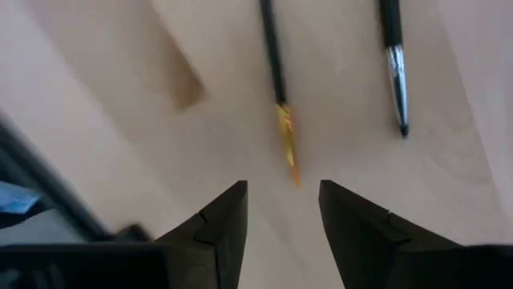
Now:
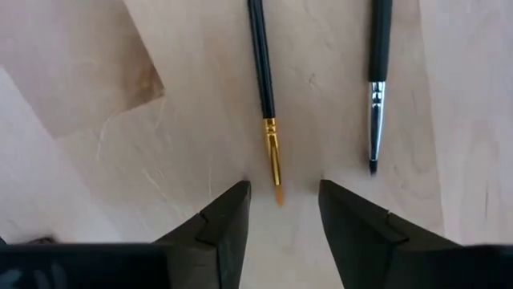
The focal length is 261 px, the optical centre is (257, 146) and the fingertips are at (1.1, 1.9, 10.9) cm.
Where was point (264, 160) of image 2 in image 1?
[281, 144]
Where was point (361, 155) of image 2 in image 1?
[389, 122]
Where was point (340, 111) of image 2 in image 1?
[363, 84]
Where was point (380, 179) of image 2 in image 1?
[413, 142]
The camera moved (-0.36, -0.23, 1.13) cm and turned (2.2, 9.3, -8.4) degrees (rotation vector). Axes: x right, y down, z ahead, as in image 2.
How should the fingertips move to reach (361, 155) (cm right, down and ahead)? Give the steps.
Match in image 1: (389, 122)
Lens distortion: small
Without the rotation = (389, 122) rotated by (-2.2, -9.3, 8.4) degrees = (341, 149)
Shift in x = 341 - 361 = -20 px
Pixels from centre = 341 - 257 = 84 px
Depth = (focal length * move right - pixels from centre * move ahead) / shift = (261 * (-0.36) - 84 * 1.13) / (-20) = (-93.96 - 94.92) / (-20) = -188.88 / (-20) = 9.4 cm
Right of the camera = (x - centre x) * depth / focal length = (361 - 257) * 9.4 / 261 = 3.7 cm
Down from the camera = (y - centre y) * depth / focal length = (155 - 146) * 9.4 / 261 = 0.3 cm
From the fingertips = (right, down, depth) - fingertips = (3.7, 0.3, 9.4) - (1.1, 1.9, 10.9) = (2.6, -1.6, -1.5) cm
If I closed now, would that point be between the fingertips? no
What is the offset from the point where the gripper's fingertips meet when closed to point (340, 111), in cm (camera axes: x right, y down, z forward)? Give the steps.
Match in image 1: (363, 84)
Lens distortion: small
Without the rotation = (363, 84) rotated by (-2.2, -9.3, 8.4) degrees = (322, 110)
Shift in x = 322 - 340 = -18 px
Pixels from centre = 322 - 257 = 65 px
Depth = (focal length * move right - pixels from centre * move ahead) / shift = (261 * (-0.36) - 65 * 1.13) / (-18) = (-93.96 - 73.45) / (-18) = -167.41 / (-18) = 9.3 cm
Right of the camera = (x - centre x) * depth / focal length = (340 - 257) * 9.3 / 261 = 3.0 cm
Down from the camera = (y - centre y) * depth / focal length = (111 - 146) * 9.3 / 261 = -1.2 cm
From the fingertips = (right, down, depth) - fingertips = (3.0, -1.2, 9.3) - (1.1, 1.9, 10.9) = (1.9, -3.1, -1.6) cm
If I closed now, would that point be between the fingertips? no
